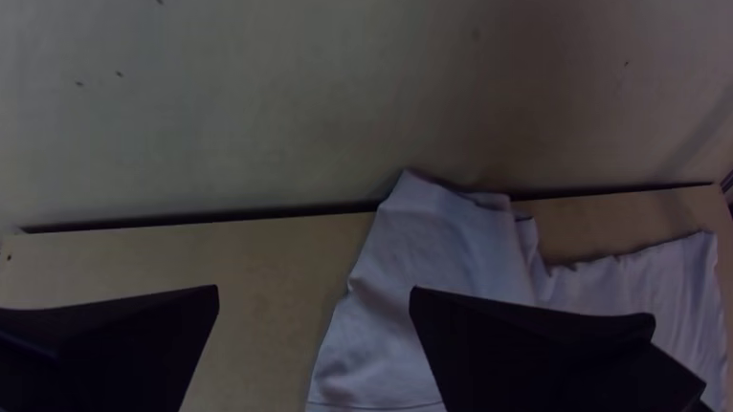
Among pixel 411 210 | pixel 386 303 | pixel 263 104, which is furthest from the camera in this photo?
pixel 411 210

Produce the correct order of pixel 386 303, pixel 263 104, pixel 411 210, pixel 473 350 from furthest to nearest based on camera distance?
1. pixel 411 210
2. pixel 386 303
3. pixel 263 104
4. pixel 473 350

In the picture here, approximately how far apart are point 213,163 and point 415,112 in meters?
0.142

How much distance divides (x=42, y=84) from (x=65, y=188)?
121mm

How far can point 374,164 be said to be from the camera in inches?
9.64

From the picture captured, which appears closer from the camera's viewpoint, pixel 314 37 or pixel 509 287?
pixel 314 37

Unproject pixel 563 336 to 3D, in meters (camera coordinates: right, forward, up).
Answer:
(0.037, 0.050, -0.023)

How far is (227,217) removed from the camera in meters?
0.278

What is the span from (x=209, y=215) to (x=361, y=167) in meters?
0.142

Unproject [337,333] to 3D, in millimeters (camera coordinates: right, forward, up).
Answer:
(-19, 221, -90)

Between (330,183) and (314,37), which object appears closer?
(314,37)

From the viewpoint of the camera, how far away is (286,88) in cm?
17.1

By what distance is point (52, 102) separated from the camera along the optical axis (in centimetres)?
12.5

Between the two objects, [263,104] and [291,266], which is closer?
[263,104]

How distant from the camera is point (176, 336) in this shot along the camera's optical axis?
67 millimetres

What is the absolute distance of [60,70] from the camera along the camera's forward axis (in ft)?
0.365

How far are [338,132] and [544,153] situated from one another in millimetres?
183

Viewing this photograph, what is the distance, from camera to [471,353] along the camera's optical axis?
0.074 meters

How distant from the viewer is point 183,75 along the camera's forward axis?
14.6 cm

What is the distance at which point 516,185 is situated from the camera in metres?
0.301

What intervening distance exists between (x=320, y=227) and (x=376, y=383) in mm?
129

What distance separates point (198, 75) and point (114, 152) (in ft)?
0.313

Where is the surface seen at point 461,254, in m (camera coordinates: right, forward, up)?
(0.078, 0.260, -0.039)
